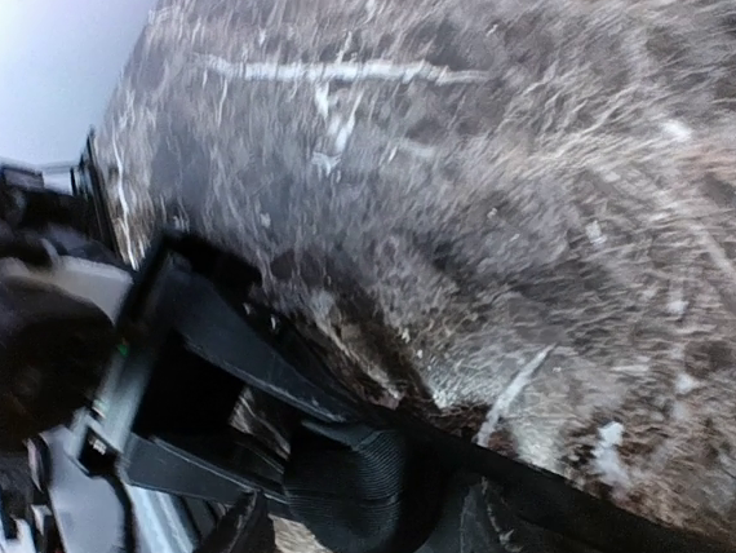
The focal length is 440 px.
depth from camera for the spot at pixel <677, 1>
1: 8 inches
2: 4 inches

2

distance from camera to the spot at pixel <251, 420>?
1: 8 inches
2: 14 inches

1

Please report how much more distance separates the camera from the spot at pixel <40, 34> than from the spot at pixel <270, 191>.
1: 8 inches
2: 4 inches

1

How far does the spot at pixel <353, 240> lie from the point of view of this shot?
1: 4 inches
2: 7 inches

2

